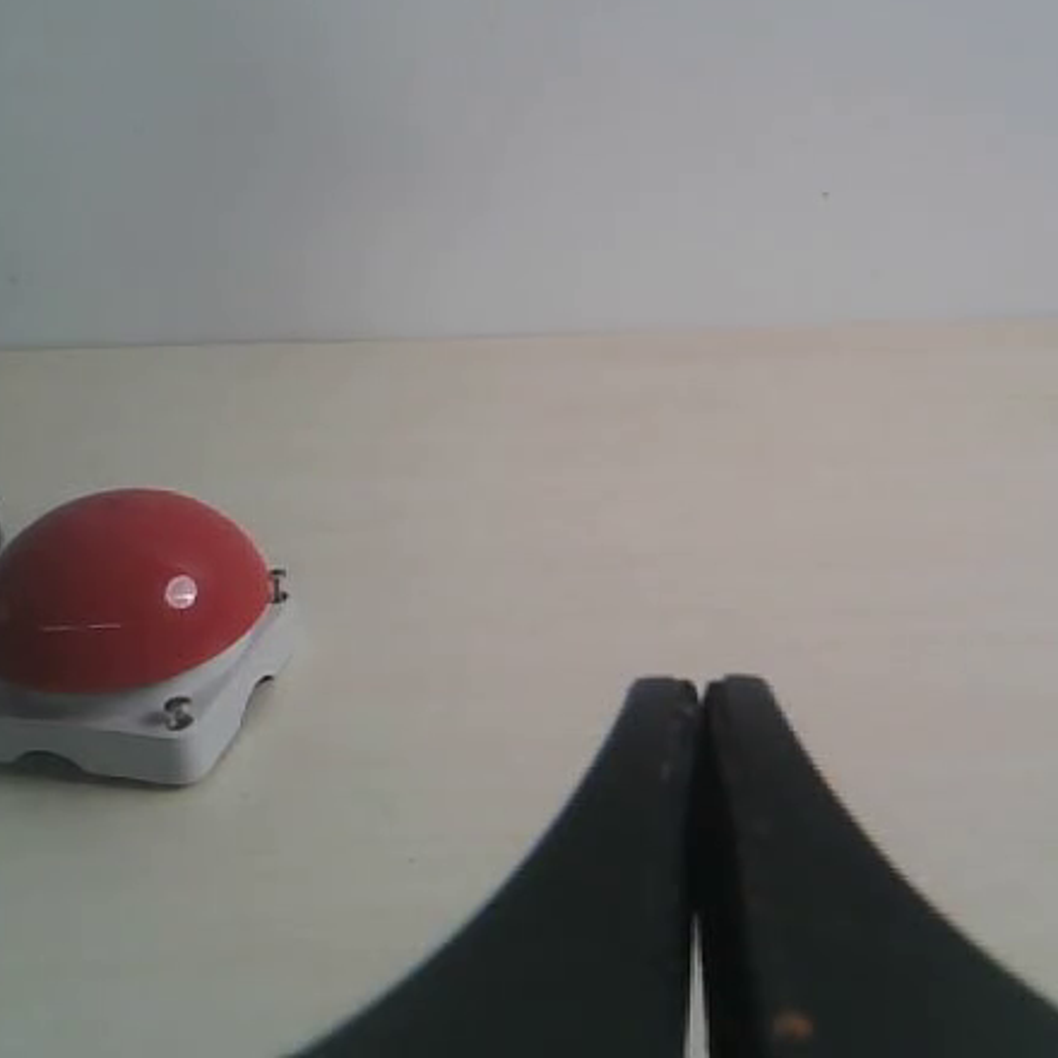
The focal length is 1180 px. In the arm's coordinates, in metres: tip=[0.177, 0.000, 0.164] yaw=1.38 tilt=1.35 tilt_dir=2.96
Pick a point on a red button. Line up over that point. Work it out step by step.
Red button: at (116, 590)
Where the gripper would land: below the image
Error right in the image: about -0.187 m
Error up in the image: about 0.210 m
Image right, in the arm's axes = (cos(yaw), sin(yaw)) = (cos(1.38), sin(1.38)) = (0.190, 0.982)
Image up, in the arm's axes = (-sin(yaw), cos(yaw)) = (-0.982, 0.190)
Move = error right * image right + error up * image up = -0.187 * (0.190, 0.982) + 0.210 * (-0.982, 0.190) = (-0.242, -0.144) m
New position = tip + move = (0.177, 0.000) + (-0.242, -0.144) = (-0.065, -0.144) m
Length of the move = sqrt((-0.242)^2 + (-0.144)^2) = 0.282 m
Lined up to begin with (within 0.02 m)? 0.282 >= 0.02, so no
